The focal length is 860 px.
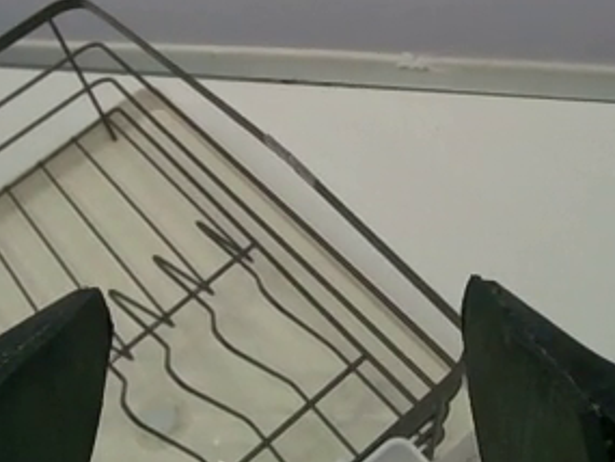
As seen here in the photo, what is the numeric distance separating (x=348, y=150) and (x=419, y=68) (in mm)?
101

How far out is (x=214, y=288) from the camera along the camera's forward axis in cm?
52.9

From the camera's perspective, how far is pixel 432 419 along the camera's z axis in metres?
0.37

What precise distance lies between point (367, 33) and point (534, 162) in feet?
0.59

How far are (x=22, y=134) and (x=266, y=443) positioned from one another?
0.38 metres

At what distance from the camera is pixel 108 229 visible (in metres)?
0.58

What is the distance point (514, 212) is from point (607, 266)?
0.227 ft

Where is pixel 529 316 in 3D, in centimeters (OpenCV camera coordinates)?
(3.2, 1.2, 12.4)

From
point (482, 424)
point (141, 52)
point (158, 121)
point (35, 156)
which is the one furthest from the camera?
point (141, 52)

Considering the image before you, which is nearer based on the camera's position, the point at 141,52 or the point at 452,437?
the point at 452,437

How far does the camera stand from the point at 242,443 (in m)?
0.46

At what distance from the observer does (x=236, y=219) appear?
563mm

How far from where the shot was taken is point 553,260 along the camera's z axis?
0.52m

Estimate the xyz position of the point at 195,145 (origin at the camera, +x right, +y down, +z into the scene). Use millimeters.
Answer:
(-81, -62, 615)

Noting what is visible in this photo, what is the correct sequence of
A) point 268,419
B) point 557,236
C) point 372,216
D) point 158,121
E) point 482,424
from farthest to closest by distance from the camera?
point 158,121
point 372,216
point 557,236
point 268,419
point 482,424

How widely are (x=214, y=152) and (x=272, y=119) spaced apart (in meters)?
0.07

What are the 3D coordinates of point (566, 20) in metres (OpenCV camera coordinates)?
(0.182, -0.148, 0.590)

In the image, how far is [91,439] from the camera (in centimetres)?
13.7

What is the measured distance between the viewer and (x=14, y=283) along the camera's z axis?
22.73 inches

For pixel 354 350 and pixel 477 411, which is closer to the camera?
pixel 477 411

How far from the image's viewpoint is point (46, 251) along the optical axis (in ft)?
1.92

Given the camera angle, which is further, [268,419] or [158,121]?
[158,121]

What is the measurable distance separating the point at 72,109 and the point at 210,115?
0.457 ft
